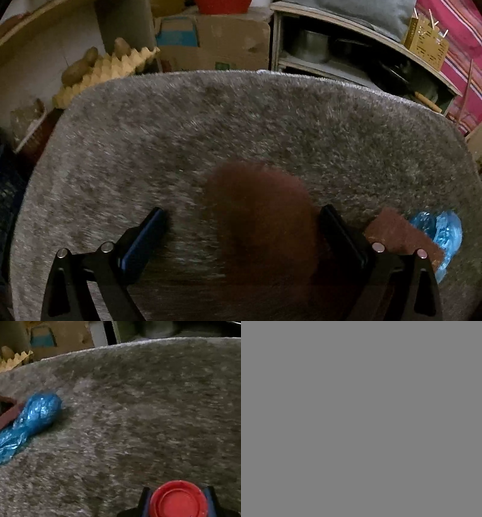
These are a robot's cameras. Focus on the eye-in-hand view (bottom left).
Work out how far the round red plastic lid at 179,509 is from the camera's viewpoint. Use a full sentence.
Looking through the camera, the round red plastic lid at 179,509 is about 10 cm away.
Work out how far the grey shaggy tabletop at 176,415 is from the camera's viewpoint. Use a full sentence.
Looking through the camera, the grey shaggy tabletop at 176,415 is about 22 cm away.
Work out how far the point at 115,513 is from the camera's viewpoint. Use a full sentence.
Looking through the camera, the point at 115,513 is about 16 cm away.
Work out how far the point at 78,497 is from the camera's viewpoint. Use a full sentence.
Looking through the camera, the point at 78,497 is about 18 cm away.
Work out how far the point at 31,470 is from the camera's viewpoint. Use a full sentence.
Looking through the camera, the point at 31,470 is about 22 cm away.
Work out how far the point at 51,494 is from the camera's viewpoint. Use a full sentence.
Looking through the camera, the point at 51,494 is about 19 cm away.
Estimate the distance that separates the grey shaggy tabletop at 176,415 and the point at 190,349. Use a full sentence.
The grey shaggy tabletop at 176,415 and the point at 190,349 sit about 16 cm from each other.
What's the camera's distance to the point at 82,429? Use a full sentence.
Relative to the camera, the point at 82,429 sits at a depth of 25 cm.
